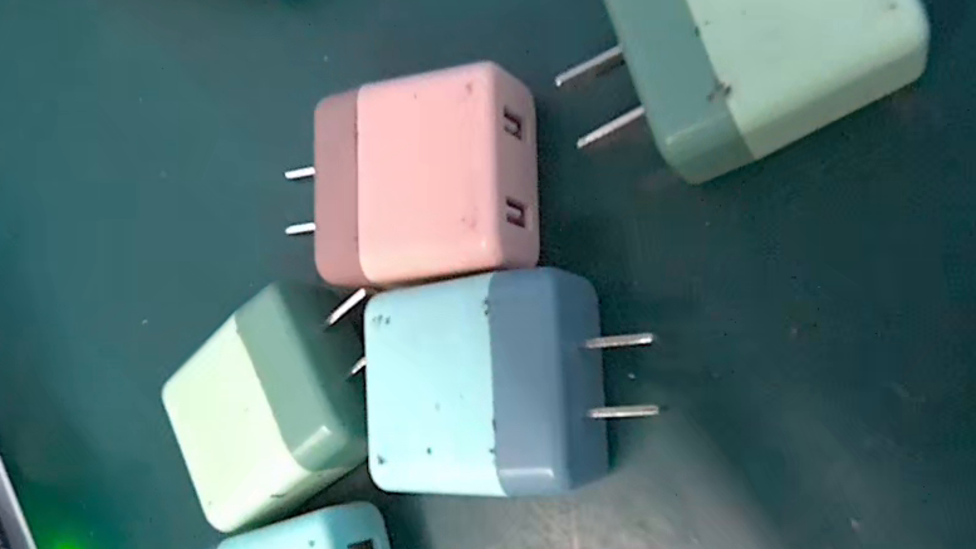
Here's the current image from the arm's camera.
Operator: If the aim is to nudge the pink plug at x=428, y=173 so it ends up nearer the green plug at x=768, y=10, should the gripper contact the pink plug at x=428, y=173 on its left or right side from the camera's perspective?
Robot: left
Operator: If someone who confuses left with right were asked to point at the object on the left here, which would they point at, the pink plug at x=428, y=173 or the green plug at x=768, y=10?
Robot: the green plug
